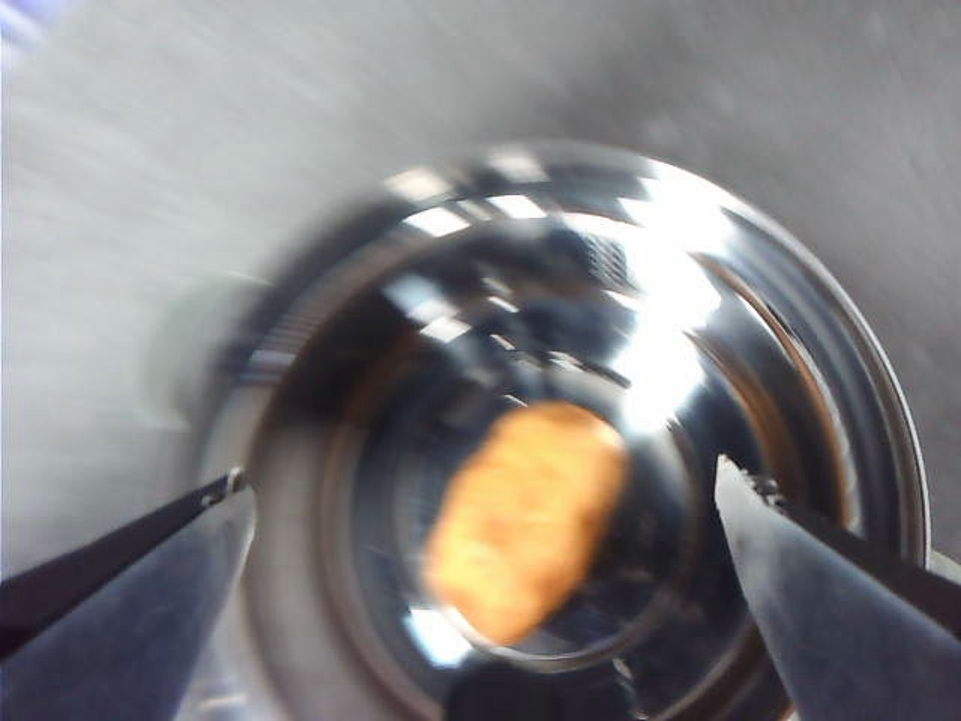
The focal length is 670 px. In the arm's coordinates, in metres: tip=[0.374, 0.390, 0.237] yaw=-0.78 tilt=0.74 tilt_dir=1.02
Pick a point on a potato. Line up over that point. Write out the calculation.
Potato: at (526, 518)
Going straight down, the gripper lands at: (551, 538)
Error right in the picture ≈ -0.008 m
Error up in the picture ≈ 0.007 m
Picture right, in the arm's axes = (cos(yaw), sin(yaw)) = (cos(-0.78), sin(-0.78)) = (0.711, -0.703)
Picture up, in the arm's axes = (-sin(yaw), cos(yaw)) = (0.703, 0.711)
Move = error right × picture right + error up × picture up = -0.008 × (0.711, -0.703) + 0.007 × (0.703, 0.711) = (-0.001, 0.011) m
New position = tip + move = (0.374, 0.390) + (-0.001, 0.011) = (0.373, 0.401) m
Distance to move = √((-0.001)² + 0.011²) = 0.011 m
Lined up before moving (within 0.02 m)? 0.011 < 0.02, so yes
